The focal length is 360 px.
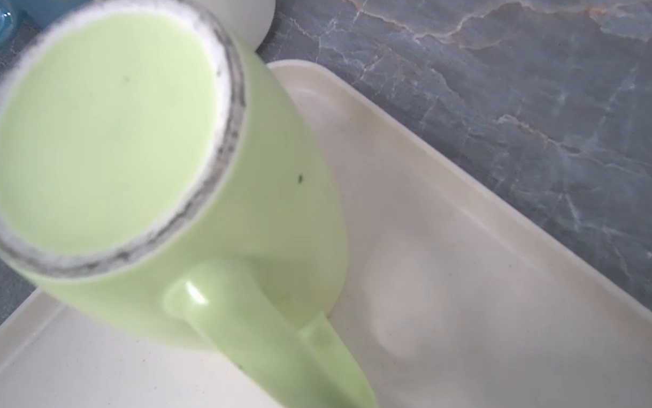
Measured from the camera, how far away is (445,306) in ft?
0.48

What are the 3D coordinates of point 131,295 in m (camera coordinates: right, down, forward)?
(-0.035, 0.015, 0.060)

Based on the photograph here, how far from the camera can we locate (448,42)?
189 millimetres

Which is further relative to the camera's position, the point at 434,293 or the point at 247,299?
the point at 434,293

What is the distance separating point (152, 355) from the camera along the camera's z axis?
0.15m

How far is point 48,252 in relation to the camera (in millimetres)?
59

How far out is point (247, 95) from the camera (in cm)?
6.5

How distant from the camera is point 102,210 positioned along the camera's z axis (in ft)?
0.20

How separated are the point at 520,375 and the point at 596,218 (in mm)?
68

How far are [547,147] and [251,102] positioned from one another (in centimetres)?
14.8

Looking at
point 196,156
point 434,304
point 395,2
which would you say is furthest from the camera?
point 395,2

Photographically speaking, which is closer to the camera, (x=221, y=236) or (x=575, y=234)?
(x=221, y=236)

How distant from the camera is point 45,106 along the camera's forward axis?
0.07 metres

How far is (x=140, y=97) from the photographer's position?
6.8 cm

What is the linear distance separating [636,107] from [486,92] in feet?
0.20

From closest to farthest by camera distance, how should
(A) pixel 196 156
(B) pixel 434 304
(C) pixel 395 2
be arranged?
1. (A) pixel 196 156
2. (B) pixel 434 304
3. (C) pixel 395 2

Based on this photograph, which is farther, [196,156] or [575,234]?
[575,234]

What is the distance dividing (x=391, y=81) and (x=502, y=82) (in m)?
0.05

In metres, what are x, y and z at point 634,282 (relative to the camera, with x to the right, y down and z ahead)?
(0.116, 0.028, 0.143)

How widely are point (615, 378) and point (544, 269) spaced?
0.04 meters

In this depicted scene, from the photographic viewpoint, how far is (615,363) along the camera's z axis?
5.23 inches

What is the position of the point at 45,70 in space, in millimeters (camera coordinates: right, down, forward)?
(-59, -26, 73)

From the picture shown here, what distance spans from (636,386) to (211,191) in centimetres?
15.8
